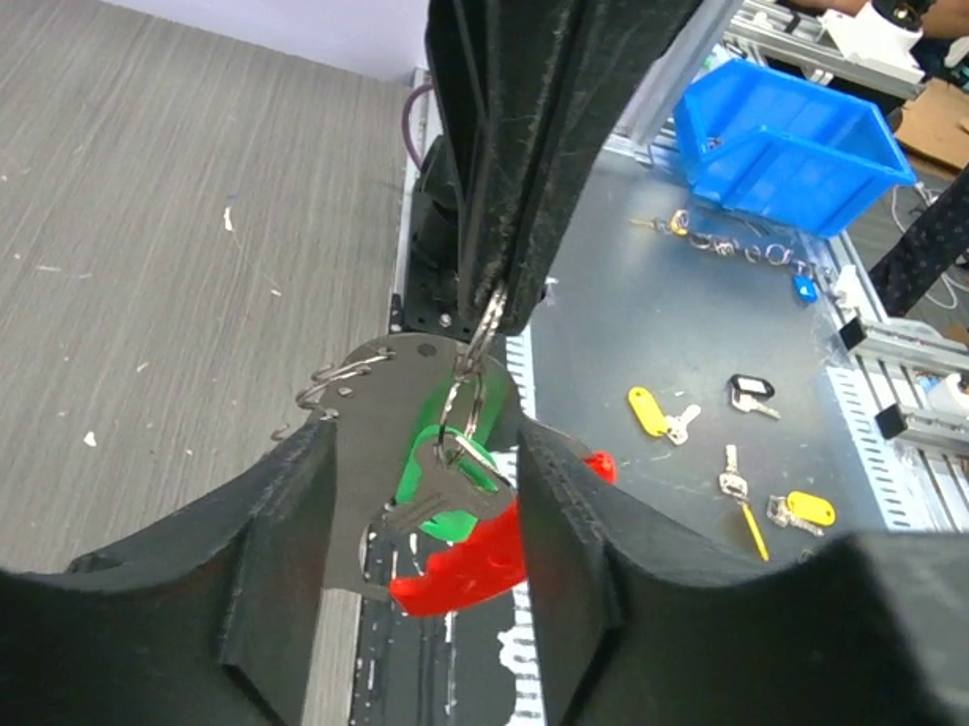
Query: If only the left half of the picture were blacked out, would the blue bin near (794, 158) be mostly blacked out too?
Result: no
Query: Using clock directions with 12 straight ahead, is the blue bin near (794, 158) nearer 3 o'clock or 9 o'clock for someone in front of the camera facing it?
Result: 9 o'clock
